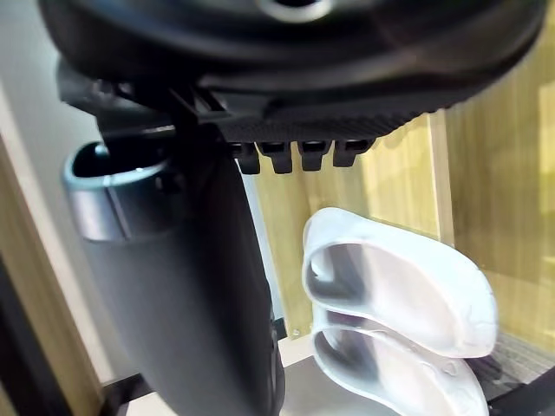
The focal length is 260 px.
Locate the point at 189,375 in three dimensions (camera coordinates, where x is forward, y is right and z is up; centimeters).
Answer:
(6.2, -2.2, -4.0)

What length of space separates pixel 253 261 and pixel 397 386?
0.720 feet

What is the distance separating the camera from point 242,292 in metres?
0.062

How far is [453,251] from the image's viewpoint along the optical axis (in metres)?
0.142

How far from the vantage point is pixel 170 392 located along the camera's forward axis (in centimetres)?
6.5

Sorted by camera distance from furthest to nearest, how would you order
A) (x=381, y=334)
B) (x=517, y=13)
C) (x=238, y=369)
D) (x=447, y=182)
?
(x=381, y=334), (x=447, y=182), (x=238, y=369), (x=517, y=13)

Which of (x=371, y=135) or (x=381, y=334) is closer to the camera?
(x=371, y=135)

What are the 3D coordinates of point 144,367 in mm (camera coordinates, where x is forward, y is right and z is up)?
(62, -33, -38)

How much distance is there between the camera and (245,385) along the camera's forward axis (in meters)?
0.066

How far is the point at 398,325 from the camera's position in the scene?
0.605 ft

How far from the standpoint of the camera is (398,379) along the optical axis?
8.28 inches

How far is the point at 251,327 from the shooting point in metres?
0.066

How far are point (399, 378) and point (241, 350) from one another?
20.4cm

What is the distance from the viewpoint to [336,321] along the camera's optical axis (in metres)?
0.242

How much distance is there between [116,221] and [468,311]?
149mm

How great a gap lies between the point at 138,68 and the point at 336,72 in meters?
0.034

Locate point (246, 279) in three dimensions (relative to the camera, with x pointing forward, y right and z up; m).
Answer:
(0.064, -0.009, -0.017)

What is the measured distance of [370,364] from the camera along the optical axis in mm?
241

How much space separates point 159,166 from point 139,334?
1.51 inches

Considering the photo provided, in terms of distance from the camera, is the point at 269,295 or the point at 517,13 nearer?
the point at 517,13

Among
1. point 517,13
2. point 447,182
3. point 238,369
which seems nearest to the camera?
point 517,13

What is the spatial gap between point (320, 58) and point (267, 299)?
6.2cm
